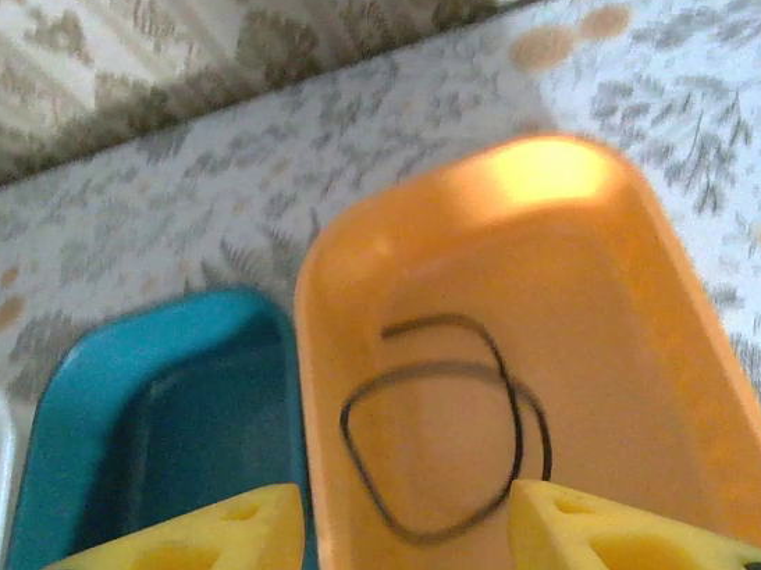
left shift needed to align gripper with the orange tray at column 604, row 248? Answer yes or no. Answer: No.
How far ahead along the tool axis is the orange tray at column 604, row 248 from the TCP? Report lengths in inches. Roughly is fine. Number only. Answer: 7
